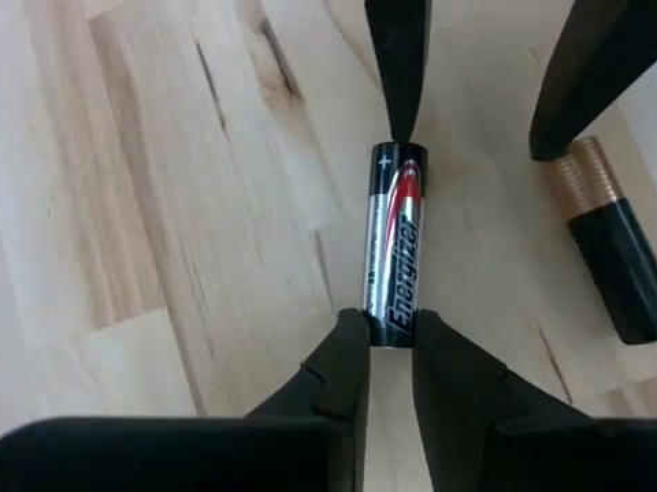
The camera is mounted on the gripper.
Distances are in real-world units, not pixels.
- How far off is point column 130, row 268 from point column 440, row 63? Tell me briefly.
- ~0.102 m
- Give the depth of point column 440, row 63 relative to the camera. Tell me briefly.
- 0.118 m.
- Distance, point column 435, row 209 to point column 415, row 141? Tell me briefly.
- Looks like 0.019 m.
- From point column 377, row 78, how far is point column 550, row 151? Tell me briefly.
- 0.050 m or so.
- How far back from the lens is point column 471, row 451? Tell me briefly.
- It's about 0.059 m away.
